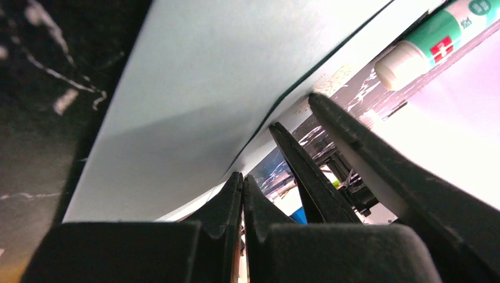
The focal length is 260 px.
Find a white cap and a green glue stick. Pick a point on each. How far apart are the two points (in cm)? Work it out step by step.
White cap: pixel (403, 65), depth ≈ 12.2 cm
Green glue stick: pixel (457, 23), depth ≈ 11.1 cm
Gap in the image plane ≈ 2.3 cm
Depth gap = 12.2 - 11.1 = 1.1 cm
Total distance = sqrt(gap in the image plane^2 + depth gap^2) = sqrt(2.3^2 + 1.1^2) = 2.5 cm
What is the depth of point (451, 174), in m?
0.65
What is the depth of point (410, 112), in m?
0.67
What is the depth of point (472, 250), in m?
0.07
